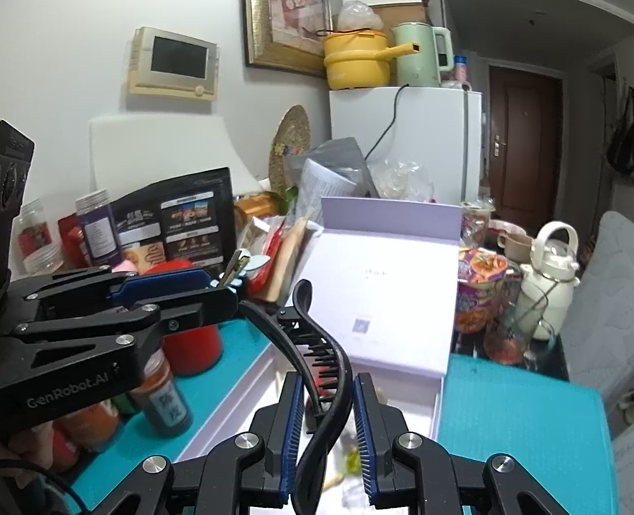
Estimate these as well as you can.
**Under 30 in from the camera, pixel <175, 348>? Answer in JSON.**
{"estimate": true}

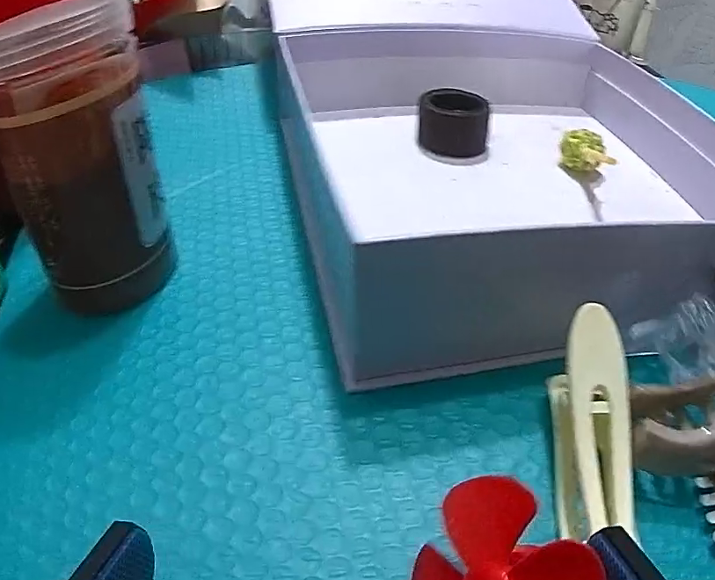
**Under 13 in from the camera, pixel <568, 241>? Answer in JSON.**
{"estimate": true}

